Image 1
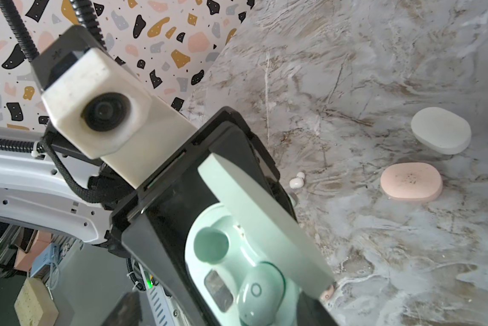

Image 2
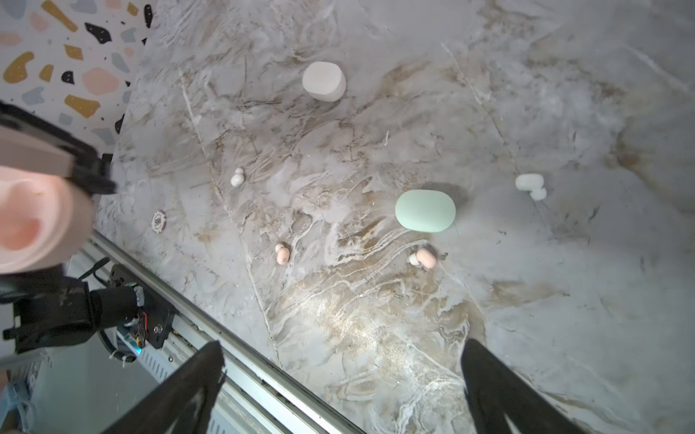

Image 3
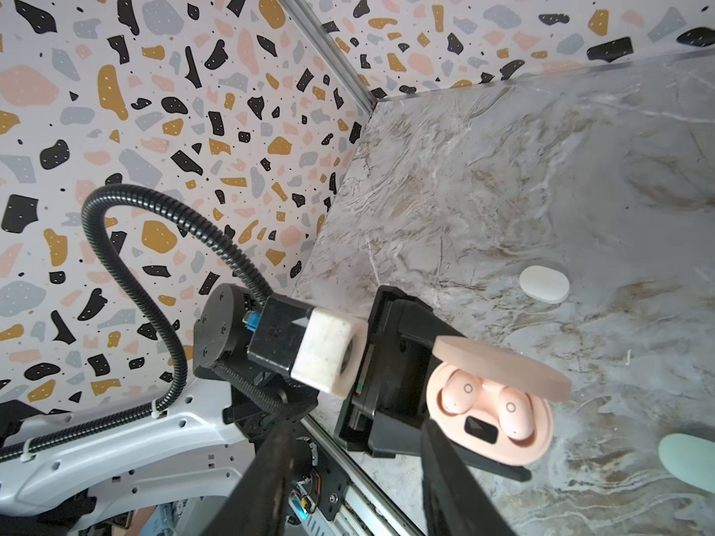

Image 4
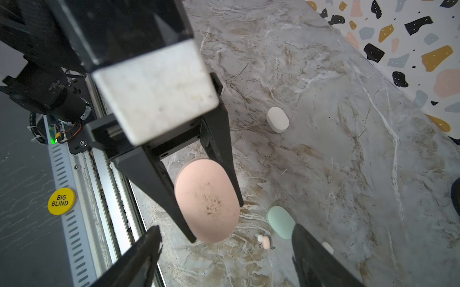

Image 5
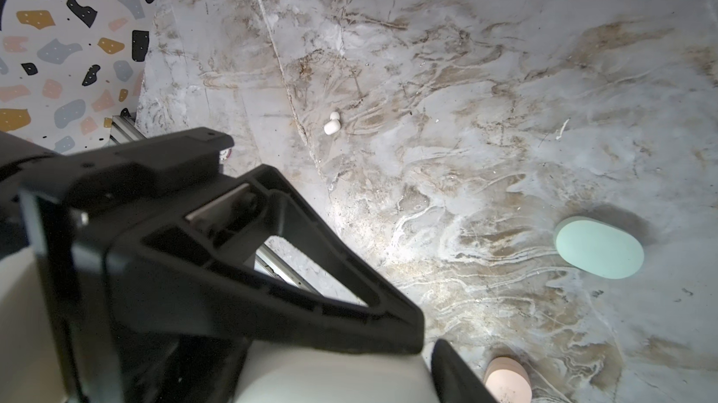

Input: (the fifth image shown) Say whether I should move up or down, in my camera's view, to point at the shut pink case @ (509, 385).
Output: down
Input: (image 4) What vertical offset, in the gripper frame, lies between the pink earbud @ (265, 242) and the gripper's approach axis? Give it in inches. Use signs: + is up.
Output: -8.2
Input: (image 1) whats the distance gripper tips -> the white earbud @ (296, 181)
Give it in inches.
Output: 14.3
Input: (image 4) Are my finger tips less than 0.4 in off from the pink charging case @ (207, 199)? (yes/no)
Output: No.
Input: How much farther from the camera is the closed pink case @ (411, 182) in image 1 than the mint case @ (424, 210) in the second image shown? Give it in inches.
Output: 3.1
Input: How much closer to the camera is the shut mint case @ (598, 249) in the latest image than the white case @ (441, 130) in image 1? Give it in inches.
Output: 3.3
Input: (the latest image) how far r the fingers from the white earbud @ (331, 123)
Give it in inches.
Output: 11.8
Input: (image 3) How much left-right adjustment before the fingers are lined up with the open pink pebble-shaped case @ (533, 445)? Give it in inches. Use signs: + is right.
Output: +2.9
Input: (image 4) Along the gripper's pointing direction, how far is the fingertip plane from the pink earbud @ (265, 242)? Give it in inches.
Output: 5.1
